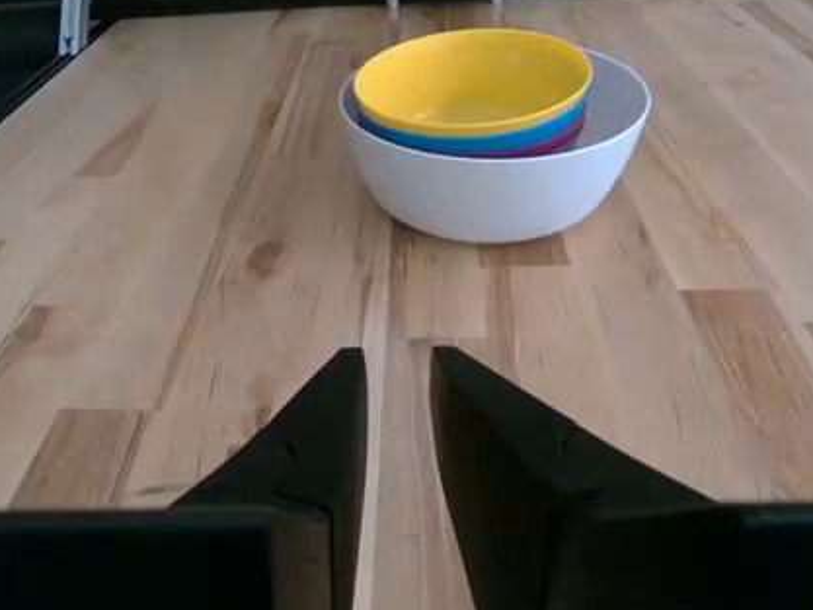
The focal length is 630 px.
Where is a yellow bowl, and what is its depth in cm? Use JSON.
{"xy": [464, 82], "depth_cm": 37.6}
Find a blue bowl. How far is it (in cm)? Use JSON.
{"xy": [503, 143], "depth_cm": 28.8}
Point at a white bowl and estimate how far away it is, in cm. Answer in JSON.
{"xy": [486, 201], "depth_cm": 30.3}
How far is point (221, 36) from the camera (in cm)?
65.4
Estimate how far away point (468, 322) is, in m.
0.288
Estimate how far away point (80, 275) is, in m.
0.340
